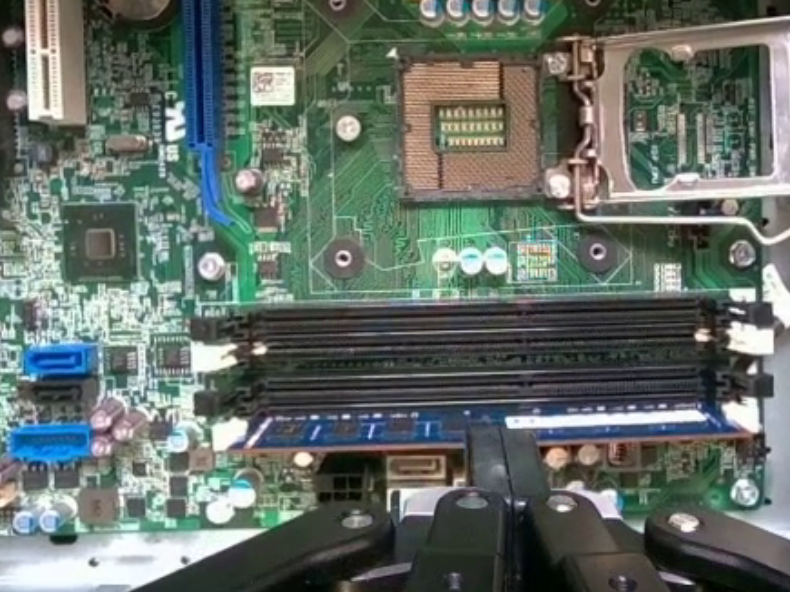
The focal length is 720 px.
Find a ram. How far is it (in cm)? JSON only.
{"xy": [395, 429], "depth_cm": 19.8}
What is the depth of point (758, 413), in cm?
19.6
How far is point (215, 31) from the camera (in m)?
0.203
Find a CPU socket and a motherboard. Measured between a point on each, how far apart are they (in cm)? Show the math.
CPU socket: pixel (465, 128), depth: about 21.1 cm
Motherboard: pixel (320, 238), depth: about 21.2 cm
Difference in the image plane: about 5.4 cm
Depth difference = 21.2 - 21.1 = 0.1 cm
Distance = sqrt(difference in the image plane^2 + depth difference^2) = sqrt(5.4^2 + 0.1^2) = 5.4 cm
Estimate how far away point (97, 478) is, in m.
0.213
